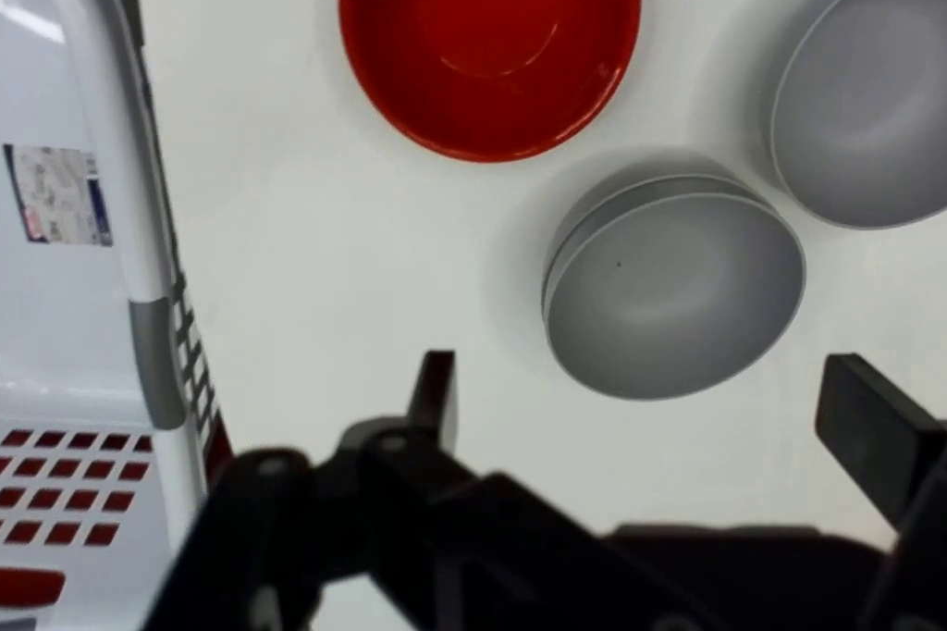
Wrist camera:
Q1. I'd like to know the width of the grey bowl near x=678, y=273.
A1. about 16.9 cm

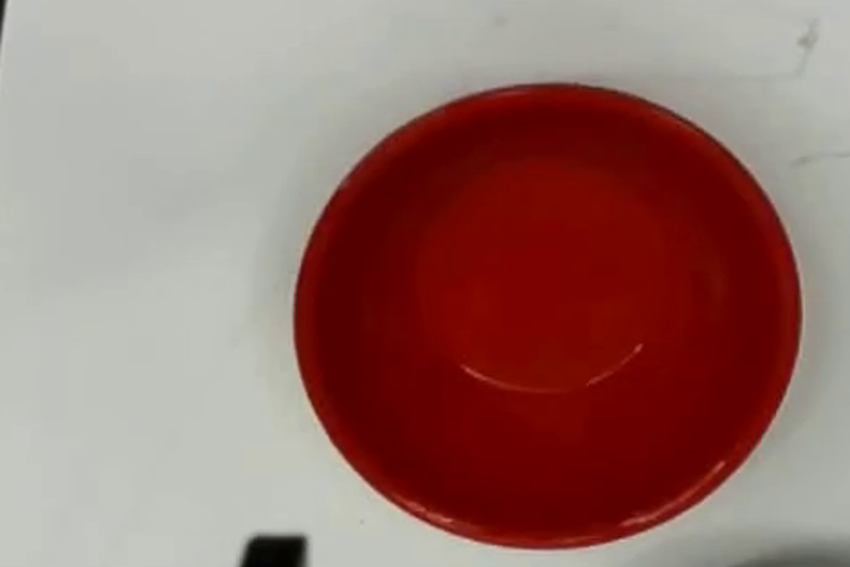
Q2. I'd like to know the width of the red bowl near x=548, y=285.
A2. about 16.2 cm

